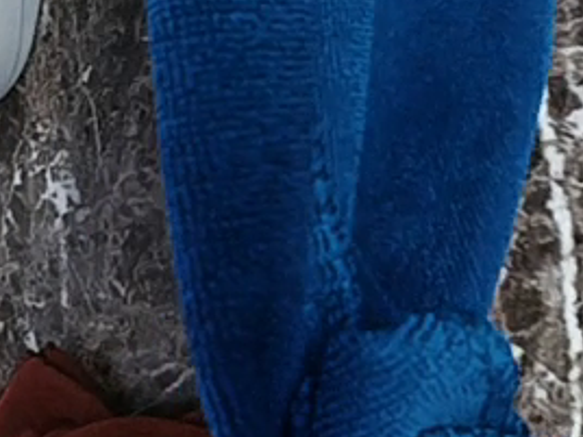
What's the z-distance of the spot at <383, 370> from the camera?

9.6 centimetres

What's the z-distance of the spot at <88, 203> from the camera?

37.5 centimetres

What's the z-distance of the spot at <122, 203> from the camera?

36.4 centimetres

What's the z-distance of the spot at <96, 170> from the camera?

37.1 centimetres

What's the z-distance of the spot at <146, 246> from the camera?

35.9 centimetres

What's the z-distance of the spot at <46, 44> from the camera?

38.4 centimetres

